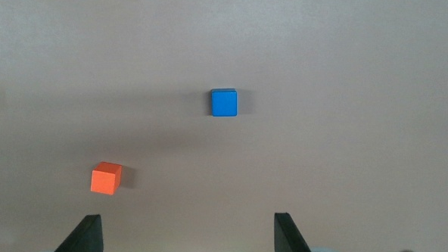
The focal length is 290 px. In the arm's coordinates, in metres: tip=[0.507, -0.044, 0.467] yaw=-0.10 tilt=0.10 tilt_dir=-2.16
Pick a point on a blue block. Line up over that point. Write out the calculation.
Blue block: at (223, 98)
Spot straight below the gripper: (211, 94)
Offset right in the picture ≈ 0.026 m
Offset up in the picture ≈ -0.001 m
Picture right, in the arm's axes = (cos(yaw), sin(yaw)) = (cos(-0.10), sin(-0.10)) = (0.995, -0.100)
Picture up, in the arm's axes = (-sin(yaw), cos(yaw)) = (0.100, 0.995)
Move = offset right · picture right + offset up · picture up = 0.026 · (0.995, -0.100) + (-0.001) · (0.100, 0.995) = (0.026, -0.004) m
New position = tip + move = (0.507, -0.044) + (0.026, -0.004) = (0.533, -0.048) m
Length of the move = √(0.026² + (-0.004)²) = 0.026 m
Already lined up (within 0.02 m)? 0.026 ≥ 0.02, so no
